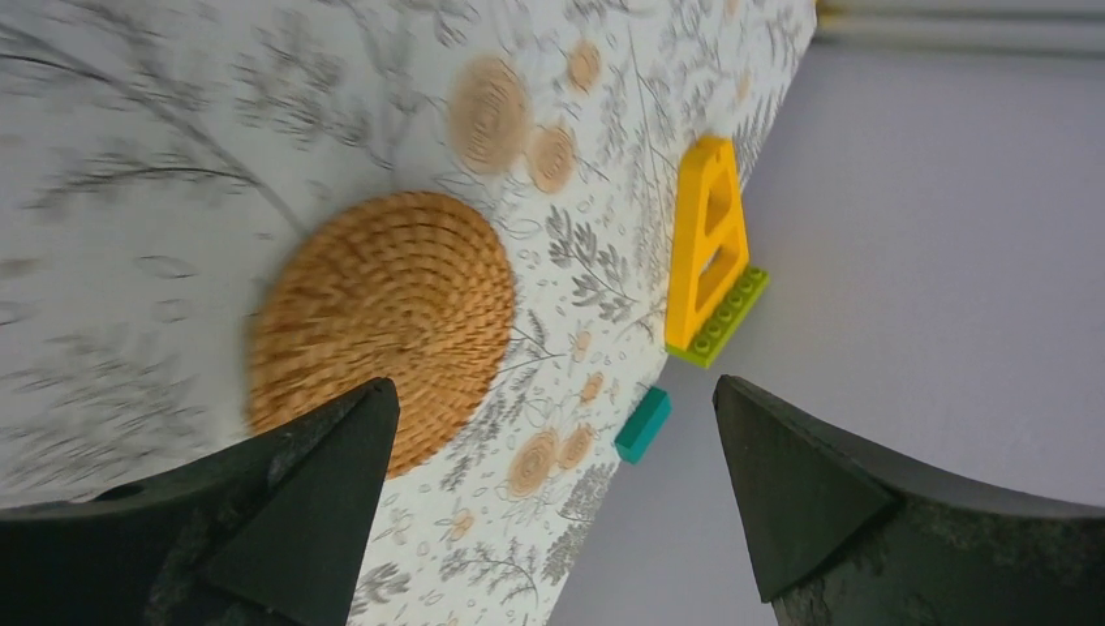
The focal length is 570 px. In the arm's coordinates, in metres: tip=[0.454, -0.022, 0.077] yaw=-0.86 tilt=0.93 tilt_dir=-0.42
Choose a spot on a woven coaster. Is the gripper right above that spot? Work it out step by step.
Woven coaster: pixel (388, 305)
Where the gripper would land: (397, 310)
Error right in the picture ≈ -0.002 m
Error up in the picture ≈ 0.002 m
Picture right, in the arm's axes = (cos(yaw), sin(yaw)) = (cos(-0.86), sin(-0.86)) = (0.652, -0.758)
Picture up, in the arm's axes = (-sin(yaw), cos(yaw)) = (0.758, 0.652)
Move = error right · picture right + error up · picture up = -0.002 · (0.652, -0.758) + 0.002 · (0.758, 0.652) = (0.000, 0.003) m
New position = tip + move = (0.454, -0.022) + (0.000, 0.003) = (0.454, -0.019) m
Distance to move = √(0.000² + 0.003²) = 0.003 m
Lined up (within 0.02 m)? 0.003 < 0.02, so yes
